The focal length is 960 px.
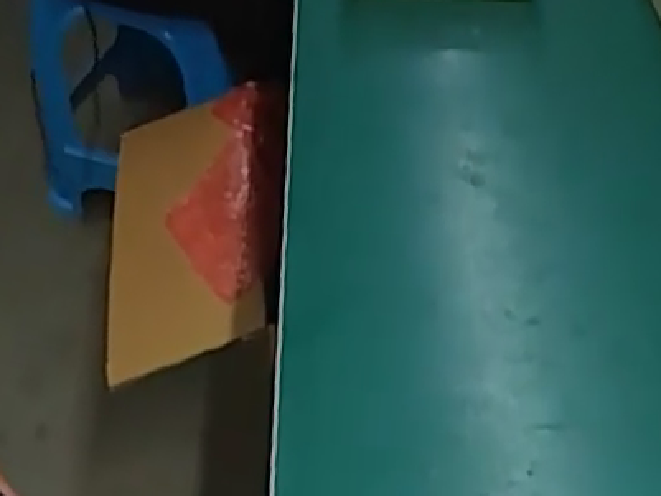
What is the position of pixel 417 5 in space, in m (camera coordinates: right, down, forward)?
(0.066, -0.184, 0.722)

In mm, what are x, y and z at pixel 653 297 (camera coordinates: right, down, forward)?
(172, 27, 500)

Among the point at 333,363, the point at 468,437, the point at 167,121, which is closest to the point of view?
the point at 468,437

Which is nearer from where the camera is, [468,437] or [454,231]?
[468,437]

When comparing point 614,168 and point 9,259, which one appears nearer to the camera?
point 614,168

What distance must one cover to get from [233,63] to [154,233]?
0.892 feet

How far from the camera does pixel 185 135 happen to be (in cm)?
132.2

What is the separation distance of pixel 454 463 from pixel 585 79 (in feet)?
1.043

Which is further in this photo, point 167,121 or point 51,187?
point 51,187

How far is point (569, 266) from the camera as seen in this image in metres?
0.514

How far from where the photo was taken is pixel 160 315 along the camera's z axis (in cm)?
107.5

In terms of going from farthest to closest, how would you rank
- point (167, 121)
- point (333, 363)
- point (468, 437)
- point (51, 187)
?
point (51, 187)
point (167, 121)
point (333, 363)
point (468, 437)

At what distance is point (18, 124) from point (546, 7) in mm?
1213

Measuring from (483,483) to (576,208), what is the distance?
0.599 feet

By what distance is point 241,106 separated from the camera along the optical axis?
123.9 cm

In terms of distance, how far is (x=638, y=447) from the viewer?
1.438 ft

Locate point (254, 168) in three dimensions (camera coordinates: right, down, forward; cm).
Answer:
(-8.8, -9.4, 114.9)

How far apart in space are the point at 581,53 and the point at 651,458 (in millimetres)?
329

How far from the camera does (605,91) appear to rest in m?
0.621

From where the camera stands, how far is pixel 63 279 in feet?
5.294

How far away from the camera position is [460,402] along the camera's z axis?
467 mm

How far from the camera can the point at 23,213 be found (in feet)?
5.494

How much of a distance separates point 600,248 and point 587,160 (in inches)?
3.23
